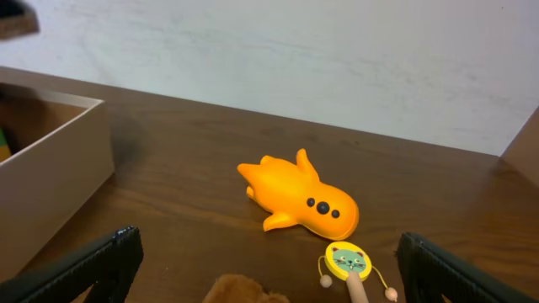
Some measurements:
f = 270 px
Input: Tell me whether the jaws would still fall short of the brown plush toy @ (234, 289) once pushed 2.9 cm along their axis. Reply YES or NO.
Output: YES
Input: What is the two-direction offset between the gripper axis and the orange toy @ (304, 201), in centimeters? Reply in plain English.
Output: Go 4.0 cm right and 10.6 cm down.
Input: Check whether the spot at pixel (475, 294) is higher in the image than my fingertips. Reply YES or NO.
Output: NO.
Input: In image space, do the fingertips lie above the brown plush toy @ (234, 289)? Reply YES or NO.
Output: YES.
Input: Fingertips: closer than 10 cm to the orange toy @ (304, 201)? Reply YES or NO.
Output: NO
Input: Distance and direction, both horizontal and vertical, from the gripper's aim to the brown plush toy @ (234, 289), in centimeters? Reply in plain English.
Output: Shift 2.4 cm left and 10.1 cm down.
